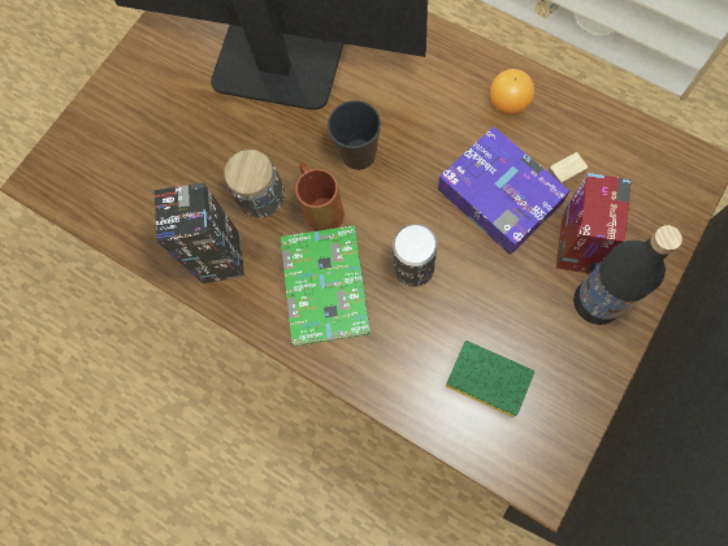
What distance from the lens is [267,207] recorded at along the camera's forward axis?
3.553 feet

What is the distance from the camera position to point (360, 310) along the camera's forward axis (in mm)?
1038

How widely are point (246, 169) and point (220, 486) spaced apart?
3.718 ft

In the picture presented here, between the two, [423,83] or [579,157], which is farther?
[423,83]

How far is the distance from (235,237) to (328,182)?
0.18 meters

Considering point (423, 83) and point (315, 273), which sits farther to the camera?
point (423, 83)

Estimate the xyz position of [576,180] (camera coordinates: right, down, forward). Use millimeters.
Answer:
(360, -158, 1103)

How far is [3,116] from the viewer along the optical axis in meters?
2.25

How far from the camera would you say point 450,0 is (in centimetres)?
226.6

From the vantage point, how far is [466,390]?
3.217 feet

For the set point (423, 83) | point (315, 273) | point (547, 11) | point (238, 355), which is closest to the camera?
point (315, 273)

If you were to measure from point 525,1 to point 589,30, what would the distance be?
0.24m

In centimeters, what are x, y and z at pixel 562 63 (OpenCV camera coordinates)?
(66.1, -70.0, 216.7)

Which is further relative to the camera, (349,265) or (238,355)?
(238,355)

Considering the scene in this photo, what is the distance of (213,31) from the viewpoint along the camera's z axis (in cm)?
123.6

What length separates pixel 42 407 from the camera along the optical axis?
1.95 m

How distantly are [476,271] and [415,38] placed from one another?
0.39m

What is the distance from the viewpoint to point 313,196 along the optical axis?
110.2 cm

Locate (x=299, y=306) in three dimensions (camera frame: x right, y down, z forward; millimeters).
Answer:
(-103, 53, 1046)

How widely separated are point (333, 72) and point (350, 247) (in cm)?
34.3

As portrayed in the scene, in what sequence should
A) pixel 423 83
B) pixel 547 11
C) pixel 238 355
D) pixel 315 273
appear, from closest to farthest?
pixel 315 273 < pixel 423 83 < pixel 238 355 < pixel 547 11

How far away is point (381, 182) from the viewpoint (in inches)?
44.28

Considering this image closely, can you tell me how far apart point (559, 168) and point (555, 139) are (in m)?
0.07
